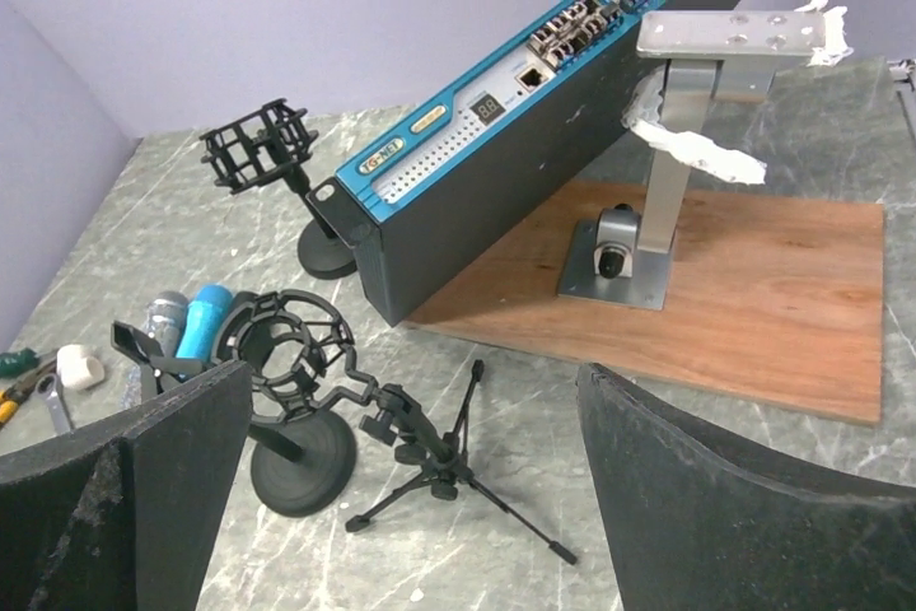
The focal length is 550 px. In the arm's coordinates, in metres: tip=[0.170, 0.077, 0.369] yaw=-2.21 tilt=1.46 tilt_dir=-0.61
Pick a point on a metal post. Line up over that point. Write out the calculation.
Metal post: at (671, 191)
Where the gripper would land: (560, 566)
Offset right in the picture ~ 0.132 m
Offset up in the picture ~ 0.243 m
Picture right, in the arm's axes = (cos(yaw), sin(yaw)) = (cos(-2.21), sin(-2.21)) = (-0.597, -0.803)
Picture up, in the arm's axes = (-sin(yaw), cos(yaw)) = (0.803, -0.597)
Move = offset right * picture right + offset up * picture up = 0.132 * (-0.597, -0.803) + 0.243 * (0.803, -0.597) = (0.116, -0.251) m
New position = tip + move = (0.170, 0.077) + (0.116, -0.251) = (0.286, -0.174) m
Distance to move = sqrt(0.116**2 + (-0.251)**2) = 0.277 m
Lined up before moving (within 0.02 m)? 0.277 >= 0.02, so no
